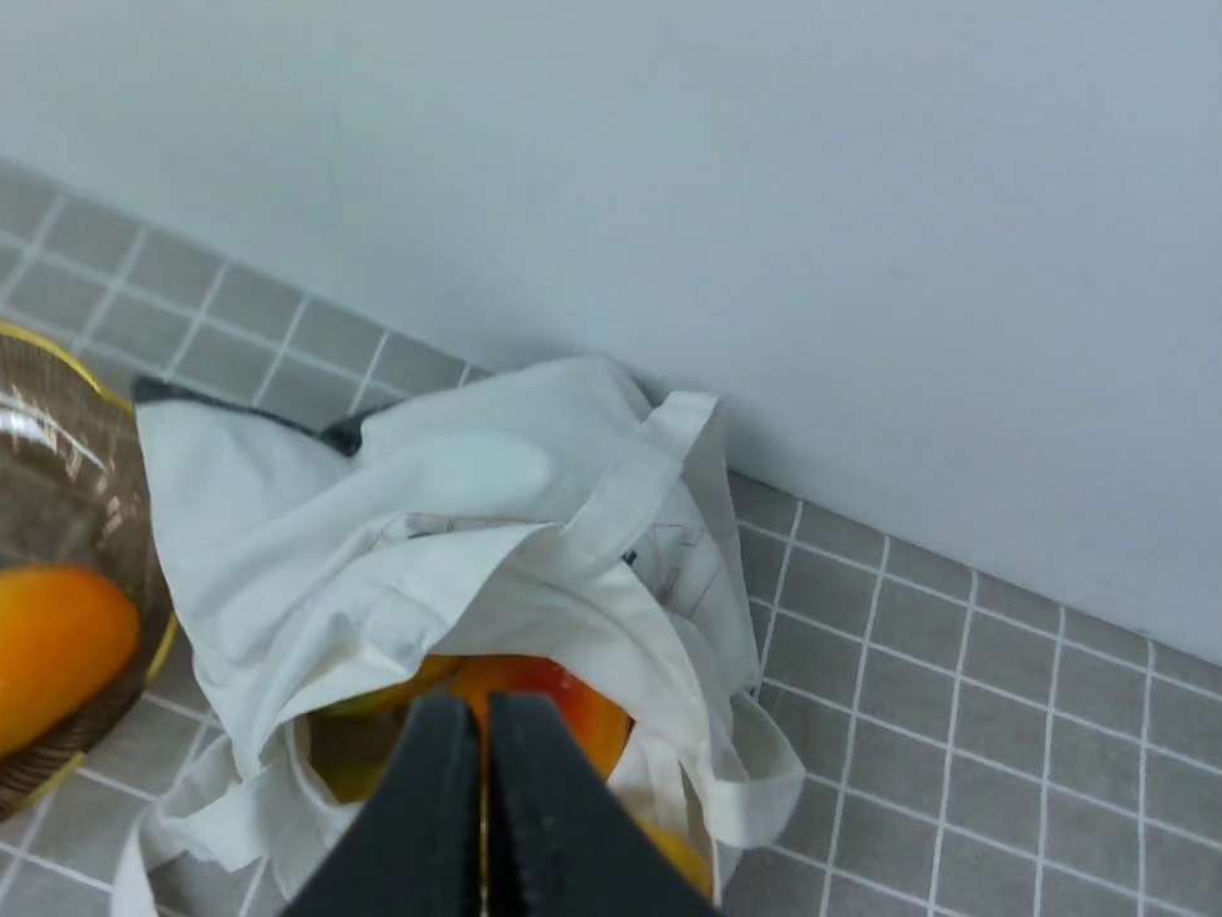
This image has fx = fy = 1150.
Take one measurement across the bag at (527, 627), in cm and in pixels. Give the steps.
True size ≈ 23.9 cm
Edge pixels: (192, 646), (749, 616)
Size in the image = sqrt((749 - 192)^2 + (646 - 616)^2) = 558 px
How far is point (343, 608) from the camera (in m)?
0.400
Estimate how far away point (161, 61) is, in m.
0.519
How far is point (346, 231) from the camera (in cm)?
57.0
